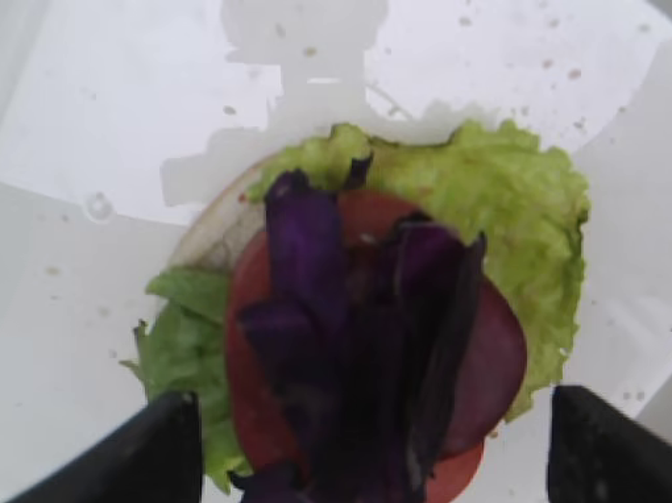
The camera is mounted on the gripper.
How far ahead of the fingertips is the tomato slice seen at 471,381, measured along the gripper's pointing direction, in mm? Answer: About 33 mm.
